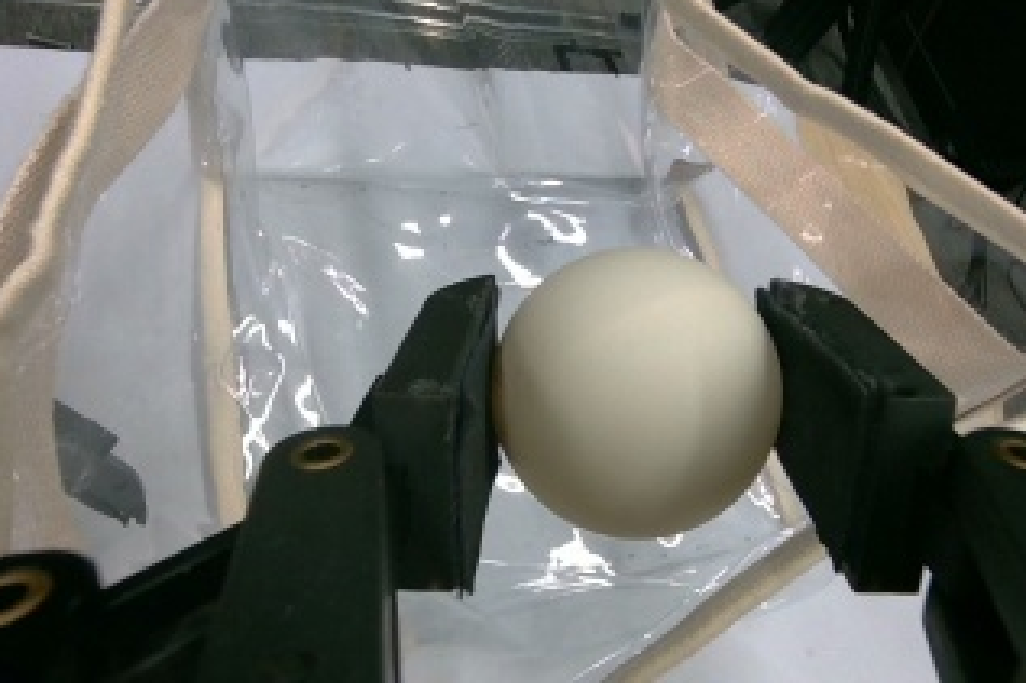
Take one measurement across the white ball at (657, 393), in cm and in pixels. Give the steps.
Real size ~ 3.6 cm
Edges: (496, 393), (781, 393)
Apparent size = 781 - 496 = 285 px
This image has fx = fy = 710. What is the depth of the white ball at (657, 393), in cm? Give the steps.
Depth = focal length * real size / apparent size = 710 * 3.6 / 285 = 9.0 cm
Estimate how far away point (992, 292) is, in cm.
136.3
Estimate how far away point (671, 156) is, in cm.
34.6
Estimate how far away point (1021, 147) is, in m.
1.39
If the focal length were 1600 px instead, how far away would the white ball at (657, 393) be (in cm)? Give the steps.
Depth = focal length * real size / apparent size = 1600 * 3.6 / 285 = 20.2 cm
